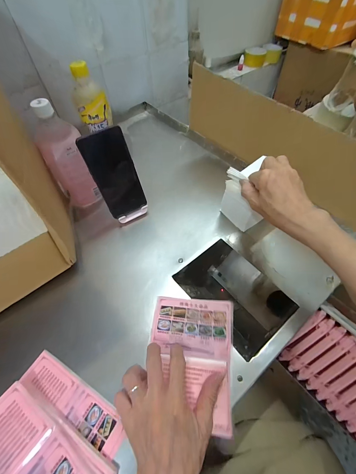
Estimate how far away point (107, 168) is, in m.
0.398
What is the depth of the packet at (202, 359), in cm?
31.2
